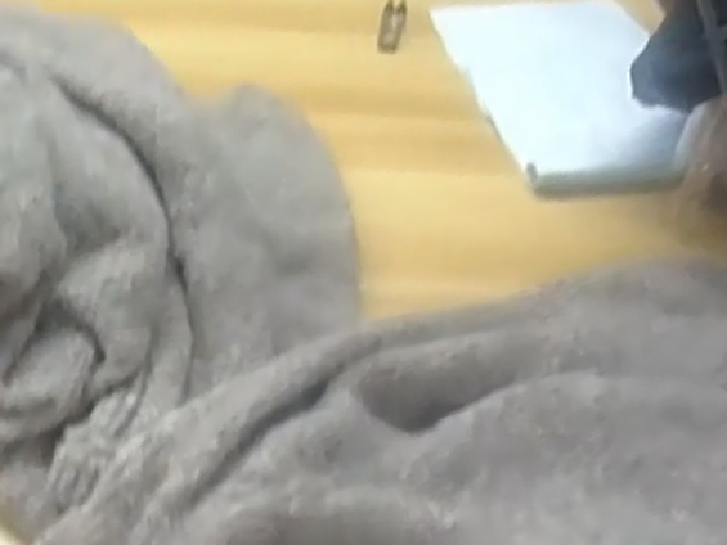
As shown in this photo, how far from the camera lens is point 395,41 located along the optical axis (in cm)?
96.0

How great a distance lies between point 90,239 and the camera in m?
0.582

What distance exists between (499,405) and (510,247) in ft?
0.842

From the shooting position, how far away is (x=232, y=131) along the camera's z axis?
31.39 inches

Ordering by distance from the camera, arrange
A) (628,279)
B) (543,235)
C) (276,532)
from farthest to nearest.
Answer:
(543,235) → (628,279) → (276,532)

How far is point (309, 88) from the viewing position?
0.942m

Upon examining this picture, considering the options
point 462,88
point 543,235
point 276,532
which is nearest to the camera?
point 276,532

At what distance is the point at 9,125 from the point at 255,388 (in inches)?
8.45

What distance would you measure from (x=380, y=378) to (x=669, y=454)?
0.162 meters

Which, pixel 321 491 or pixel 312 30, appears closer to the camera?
pixel 321 491

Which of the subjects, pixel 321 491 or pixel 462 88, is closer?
pixel 321 491

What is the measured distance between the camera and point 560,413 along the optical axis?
1.862ft

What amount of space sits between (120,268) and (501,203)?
357mm

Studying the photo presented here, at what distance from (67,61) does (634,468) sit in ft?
1.459

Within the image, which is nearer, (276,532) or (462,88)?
(276,532)

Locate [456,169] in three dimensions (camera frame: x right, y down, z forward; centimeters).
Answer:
(7.6, -8.6, 83.8)

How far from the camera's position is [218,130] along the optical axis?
31.34 inches

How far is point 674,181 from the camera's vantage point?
757 millimetres

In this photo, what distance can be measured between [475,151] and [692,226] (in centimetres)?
18.1

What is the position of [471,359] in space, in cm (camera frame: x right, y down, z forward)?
(6.2, 5.0, 58.5)

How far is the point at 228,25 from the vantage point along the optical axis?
102.3 centimetres

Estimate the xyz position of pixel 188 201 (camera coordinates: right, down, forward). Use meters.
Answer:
(-0.110, -0.045, 0.622)

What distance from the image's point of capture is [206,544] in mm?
463
